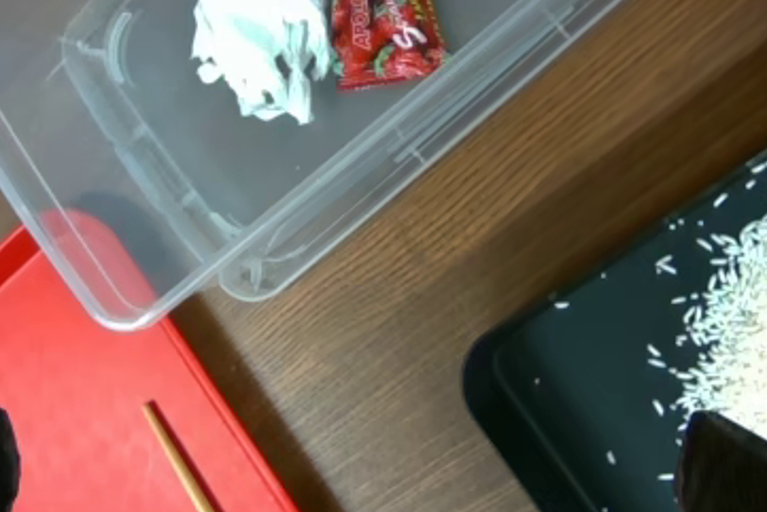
Query: If we only count the gripper's forward direction, how far is the black tray seen at (561, 381) from the fingertips? (in centimeters) Roughly is fine.
Result: Looks like 17 centimetres.
Query: Move the jaws to point at the white tissue seen at (260, 3): how far each way? (in centimeters) Roughly is fine.
Result: Go 4 centimetres left and 2 centimetres up.
Query: From the wrist camera view, how far is the red wrapper seen at (387, 35) from the fingertips? (in centimeters) Roughly is fine.
Result: approx 24 centimetres
